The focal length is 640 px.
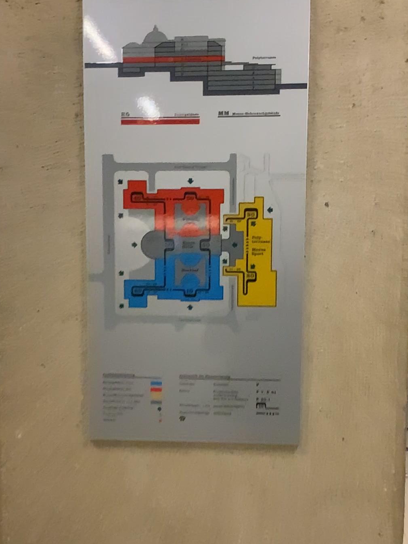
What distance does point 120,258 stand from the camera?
4.10 ft

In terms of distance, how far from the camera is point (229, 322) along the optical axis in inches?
48.7

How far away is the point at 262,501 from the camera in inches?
49.2

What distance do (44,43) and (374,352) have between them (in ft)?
2.84

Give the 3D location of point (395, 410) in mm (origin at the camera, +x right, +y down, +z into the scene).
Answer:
(366, 265, 1218)

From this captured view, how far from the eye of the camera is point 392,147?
47.5 inches

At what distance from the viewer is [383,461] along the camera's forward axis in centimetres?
122

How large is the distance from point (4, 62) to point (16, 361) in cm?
59

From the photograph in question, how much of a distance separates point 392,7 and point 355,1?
2.7 inches

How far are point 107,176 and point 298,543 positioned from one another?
81 centimetres

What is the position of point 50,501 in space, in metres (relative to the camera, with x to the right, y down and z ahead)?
(-0.31, 0.46, 1.29)

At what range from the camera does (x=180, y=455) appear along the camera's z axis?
4.13ft

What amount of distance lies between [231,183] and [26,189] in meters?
0.40

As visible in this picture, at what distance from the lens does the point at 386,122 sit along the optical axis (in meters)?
1.20

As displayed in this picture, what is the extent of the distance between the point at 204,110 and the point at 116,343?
0.48 meters

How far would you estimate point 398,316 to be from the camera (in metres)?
1.21

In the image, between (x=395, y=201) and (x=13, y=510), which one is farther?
(x=13, y=510)

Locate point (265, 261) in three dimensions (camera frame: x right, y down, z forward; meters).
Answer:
(0.12, -0.02, 1.22)

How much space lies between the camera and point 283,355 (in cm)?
123
